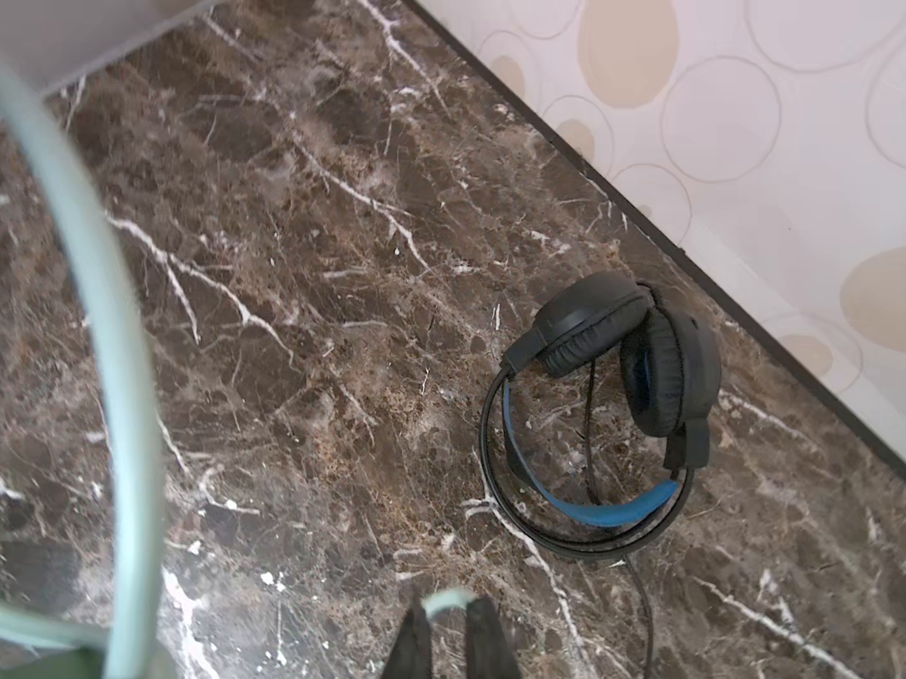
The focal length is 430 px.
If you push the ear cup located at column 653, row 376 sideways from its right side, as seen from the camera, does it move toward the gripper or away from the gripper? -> toward the gripper
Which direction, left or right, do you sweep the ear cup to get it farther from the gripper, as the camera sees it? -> right
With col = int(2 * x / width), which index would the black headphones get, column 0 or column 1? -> column 1
